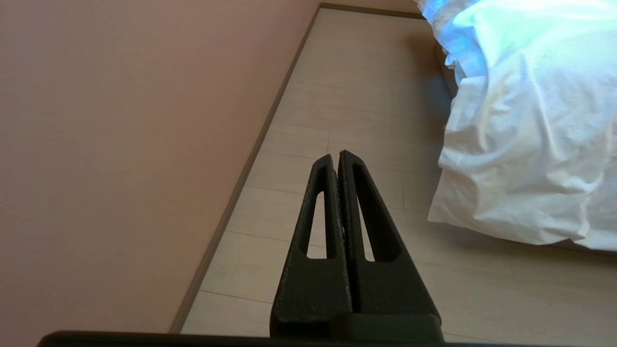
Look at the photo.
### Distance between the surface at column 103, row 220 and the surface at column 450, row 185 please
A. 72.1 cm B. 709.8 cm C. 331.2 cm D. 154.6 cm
A. 72.1 cm

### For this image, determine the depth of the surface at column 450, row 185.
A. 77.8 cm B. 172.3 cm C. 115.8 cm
A. 77.8 cm

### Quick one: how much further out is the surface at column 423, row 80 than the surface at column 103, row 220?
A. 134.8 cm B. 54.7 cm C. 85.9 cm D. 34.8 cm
A. 134.8 cm

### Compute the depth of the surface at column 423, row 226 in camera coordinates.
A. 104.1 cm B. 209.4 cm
A. 104.1 cm

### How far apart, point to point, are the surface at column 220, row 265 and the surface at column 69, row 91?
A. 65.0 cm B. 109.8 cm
A. 65.0 cm

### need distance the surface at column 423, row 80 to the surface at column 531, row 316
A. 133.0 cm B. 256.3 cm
A. 133.0 cm

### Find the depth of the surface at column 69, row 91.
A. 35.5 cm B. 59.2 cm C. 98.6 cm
A. 35.5 cm

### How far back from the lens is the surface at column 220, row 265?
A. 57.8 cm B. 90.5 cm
B. 90.5 cm

